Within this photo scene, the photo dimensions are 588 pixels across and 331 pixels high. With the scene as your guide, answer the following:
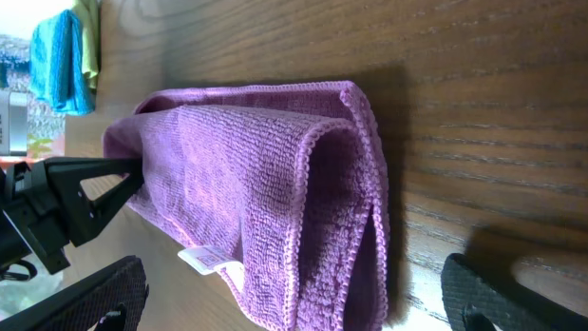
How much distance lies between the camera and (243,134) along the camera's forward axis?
128 mm

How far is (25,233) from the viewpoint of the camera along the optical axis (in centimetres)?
20.5

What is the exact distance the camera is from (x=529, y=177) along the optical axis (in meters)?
0.084

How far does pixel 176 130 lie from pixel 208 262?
0.339 ft

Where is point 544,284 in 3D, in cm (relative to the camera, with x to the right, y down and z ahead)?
(6.6, 3.1, 8.1)

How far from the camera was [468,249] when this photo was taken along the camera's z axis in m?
0.095

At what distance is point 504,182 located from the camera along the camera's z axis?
0.088 m

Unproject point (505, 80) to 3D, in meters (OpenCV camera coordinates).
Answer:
(0.060, -0.024, 0.087)

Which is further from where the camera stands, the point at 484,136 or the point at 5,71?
the point at 5,71

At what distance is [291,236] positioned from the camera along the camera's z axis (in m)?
0.107

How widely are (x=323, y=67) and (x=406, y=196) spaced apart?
67 mm

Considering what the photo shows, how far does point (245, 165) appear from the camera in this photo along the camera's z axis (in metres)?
0.124

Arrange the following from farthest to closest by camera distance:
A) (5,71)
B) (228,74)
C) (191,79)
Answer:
(5,71)
(191,79)
(228,74)

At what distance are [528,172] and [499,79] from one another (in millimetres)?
27

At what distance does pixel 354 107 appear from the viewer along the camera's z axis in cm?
11.0

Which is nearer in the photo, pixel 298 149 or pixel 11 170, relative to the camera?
pixel 298 149

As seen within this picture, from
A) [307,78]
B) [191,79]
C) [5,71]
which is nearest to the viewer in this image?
[307,78]

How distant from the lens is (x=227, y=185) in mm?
157

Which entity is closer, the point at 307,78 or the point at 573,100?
the point at 573,100

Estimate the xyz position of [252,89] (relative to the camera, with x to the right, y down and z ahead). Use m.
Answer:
(-0.023, -0.041, 0.169)

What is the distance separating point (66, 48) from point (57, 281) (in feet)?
2.606

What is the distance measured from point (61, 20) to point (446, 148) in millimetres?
558

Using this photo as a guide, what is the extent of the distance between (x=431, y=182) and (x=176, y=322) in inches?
9.80
